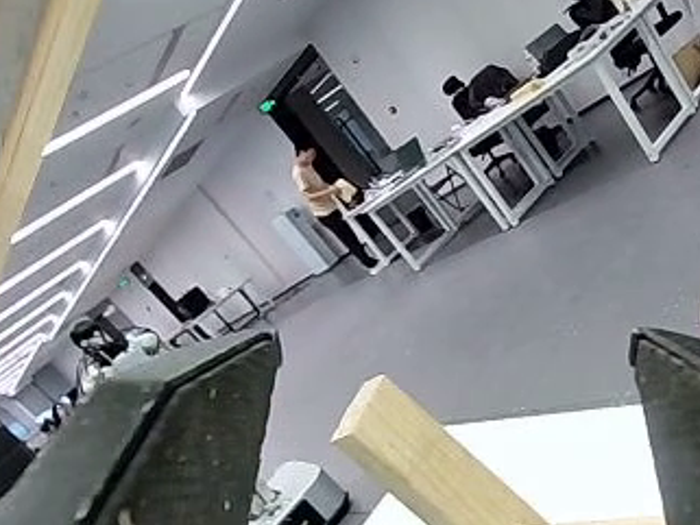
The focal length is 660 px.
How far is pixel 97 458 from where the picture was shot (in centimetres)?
6.3

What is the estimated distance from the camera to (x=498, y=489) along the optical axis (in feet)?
0.855

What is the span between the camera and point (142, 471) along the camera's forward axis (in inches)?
2.50

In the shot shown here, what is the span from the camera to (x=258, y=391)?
3.69 inches
